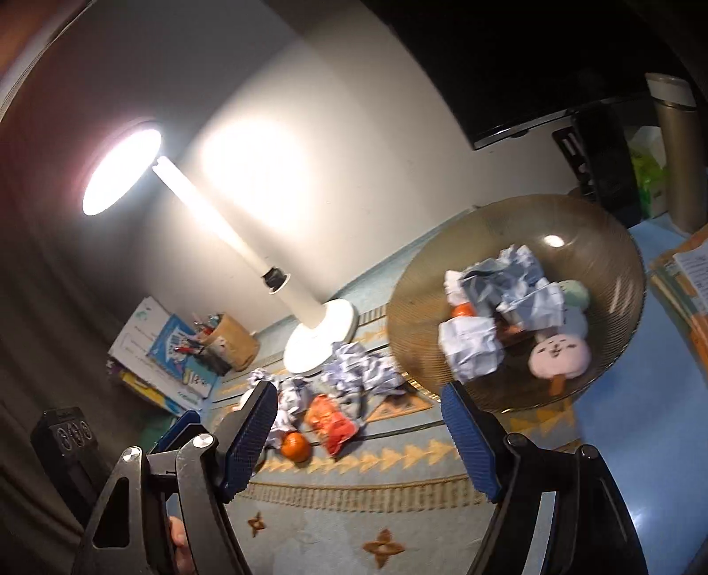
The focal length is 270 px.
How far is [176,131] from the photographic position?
0.32 metres

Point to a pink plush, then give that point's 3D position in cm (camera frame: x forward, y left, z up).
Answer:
(560, 356), at (16.6, -15.7, -3.3)

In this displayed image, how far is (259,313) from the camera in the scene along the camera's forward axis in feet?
1.98

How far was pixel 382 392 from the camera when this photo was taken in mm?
285

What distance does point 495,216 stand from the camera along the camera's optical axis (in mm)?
302

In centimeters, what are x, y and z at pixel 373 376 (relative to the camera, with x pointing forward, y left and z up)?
(29.8, -1.8, -6.9)

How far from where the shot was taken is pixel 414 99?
0.915 ft

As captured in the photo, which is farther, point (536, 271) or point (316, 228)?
point (316, 228)

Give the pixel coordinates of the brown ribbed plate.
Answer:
(611, 248)

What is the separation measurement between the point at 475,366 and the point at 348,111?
356 millimetres

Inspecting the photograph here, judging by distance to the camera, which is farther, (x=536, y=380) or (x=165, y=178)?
(x=165, y=178)

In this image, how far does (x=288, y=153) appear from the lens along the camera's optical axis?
35.3 cm

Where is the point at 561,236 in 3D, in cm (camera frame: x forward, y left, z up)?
(24.4, -23.8, 9.0)

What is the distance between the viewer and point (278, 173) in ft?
1.24

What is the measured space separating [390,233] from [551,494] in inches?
16.26

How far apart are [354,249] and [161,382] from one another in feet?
1.91

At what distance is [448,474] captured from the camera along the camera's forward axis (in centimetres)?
20.3

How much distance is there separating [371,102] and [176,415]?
796 millimetres

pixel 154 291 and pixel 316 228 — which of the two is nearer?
pixel 316 228
